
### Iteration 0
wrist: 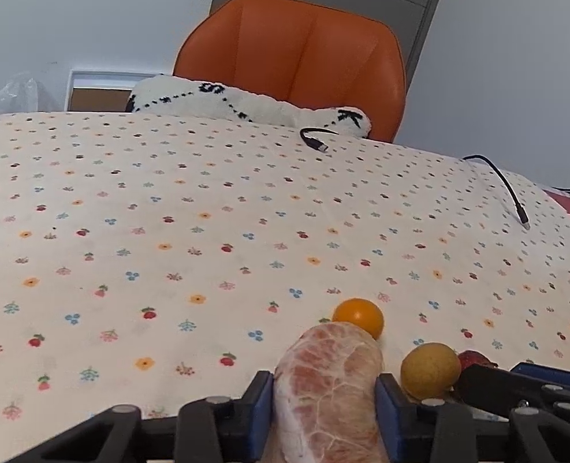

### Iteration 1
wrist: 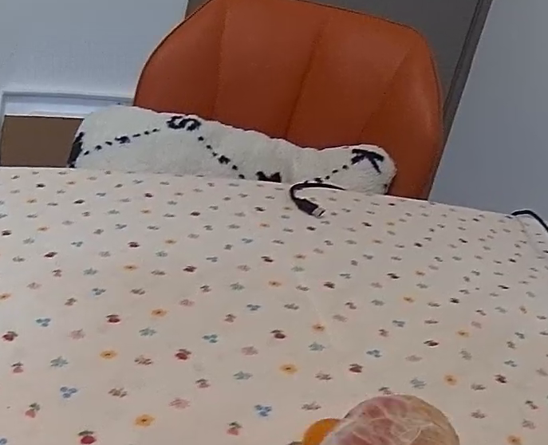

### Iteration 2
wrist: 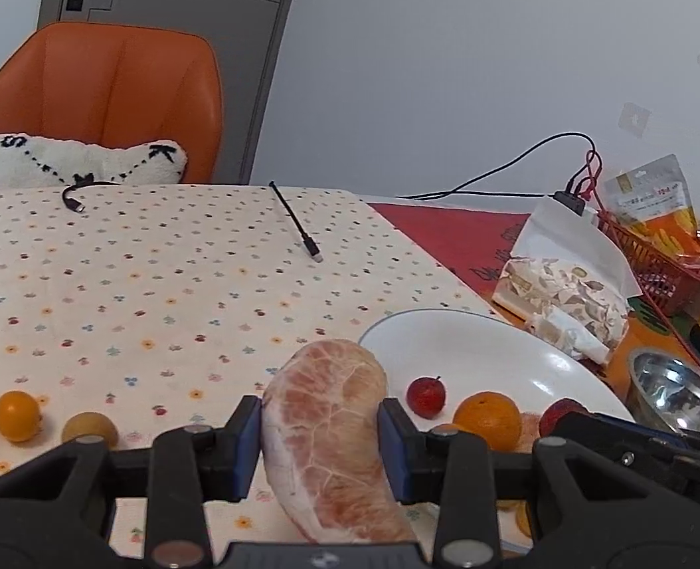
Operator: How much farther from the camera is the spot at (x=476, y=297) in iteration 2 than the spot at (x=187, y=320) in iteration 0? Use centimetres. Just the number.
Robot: 27
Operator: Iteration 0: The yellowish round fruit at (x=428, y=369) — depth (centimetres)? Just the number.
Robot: 17
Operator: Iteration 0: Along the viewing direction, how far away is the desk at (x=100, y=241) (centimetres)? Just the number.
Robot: 23
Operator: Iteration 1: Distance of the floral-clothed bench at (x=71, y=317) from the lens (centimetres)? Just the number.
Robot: 29
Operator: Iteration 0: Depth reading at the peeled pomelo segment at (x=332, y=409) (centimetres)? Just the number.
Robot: 13
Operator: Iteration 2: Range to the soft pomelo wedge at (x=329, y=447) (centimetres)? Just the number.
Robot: 13
